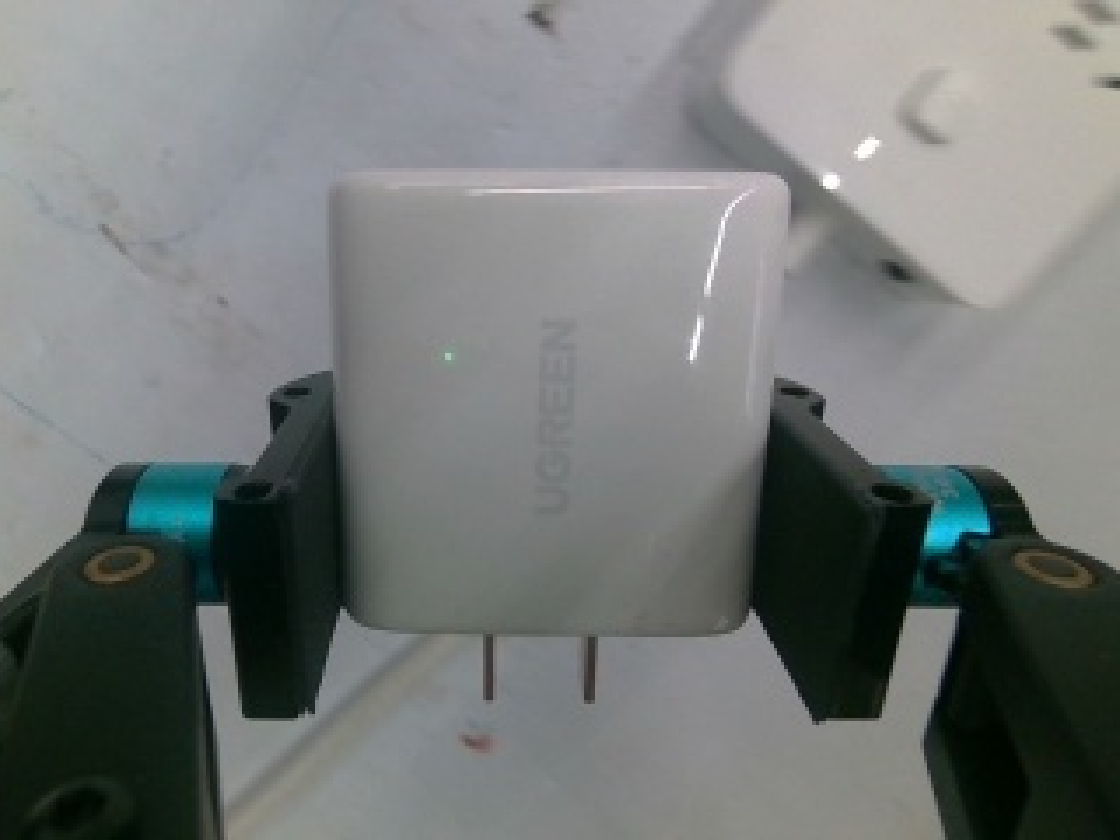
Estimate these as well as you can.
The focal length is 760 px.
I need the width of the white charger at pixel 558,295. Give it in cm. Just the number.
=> 4.9
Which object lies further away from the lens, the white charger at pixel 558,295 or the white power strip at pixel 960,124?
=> white power strip
